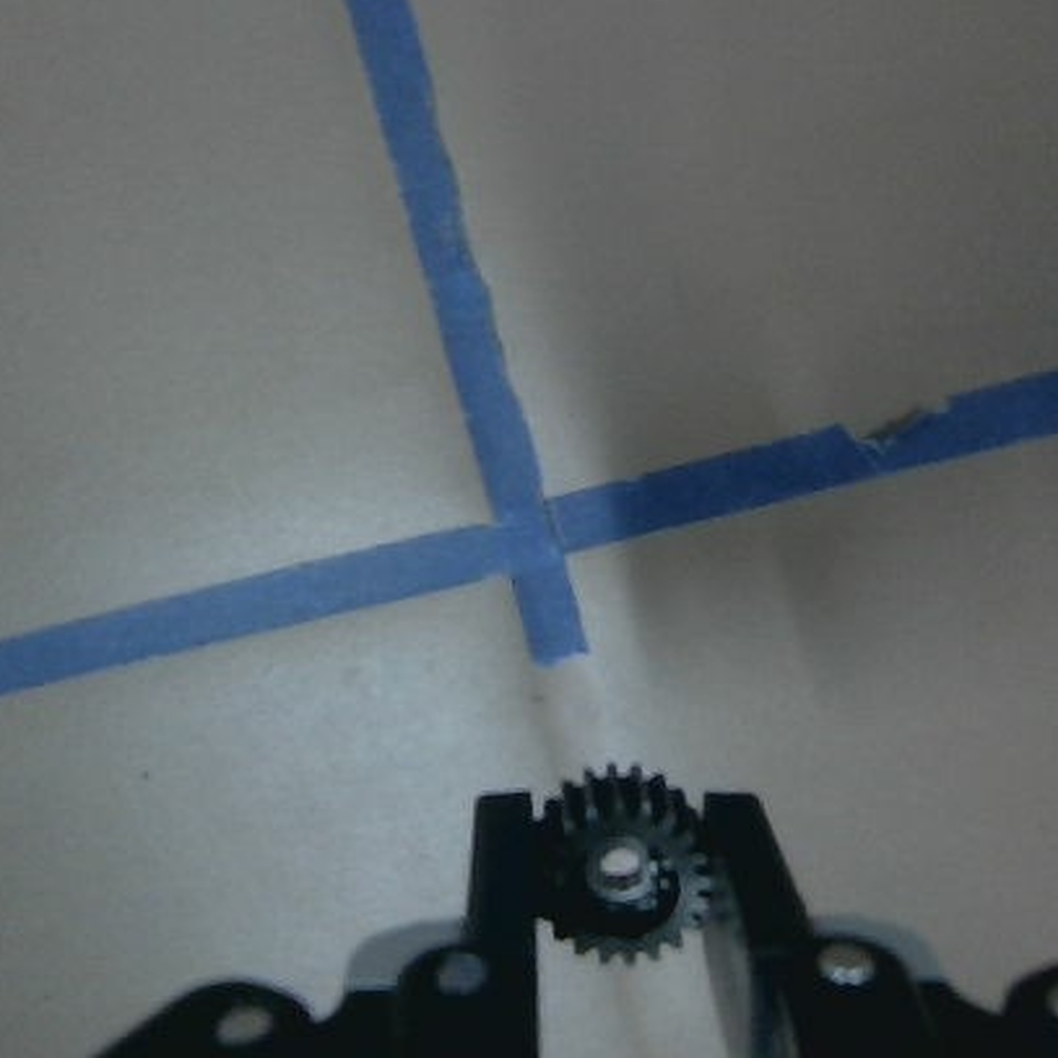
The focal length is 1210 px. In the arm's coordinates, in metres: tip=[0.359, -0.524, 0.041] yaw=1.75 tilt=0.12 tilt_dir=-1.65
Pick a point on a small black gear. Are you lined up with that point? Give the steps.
Small black gear: pixel (630, 882)
Going straight down, the gripper lands at: (617, 872)
Error right in the image ≈ 0.002 m
Error up in the image ≈ 0.003 m
Image right, in the arm's axes = (cos(yaw), sin(yaw)) = (cos(1.75), sin(1.75)) = (-0.178, 0.984)
Image up, in the arm's axes = (-sin(yaw), cos(yaw)) = (-0.984, -0.178)
Move = error right × image right + error up × image up = 0.002 × (-0.178, 0.984) + 0.003 × (-0.984, -0.178) = (-0.003, 0.001) m
New position = tip + move = (0.359, -0.524) + (-0.003, 0.001) = (0.356, -0.523) m
Length of the move = √((-0.003)² + 0.001²) = 0.003 m
Lined up (within 0.02 m)? 0.003 < 0.02, so yes
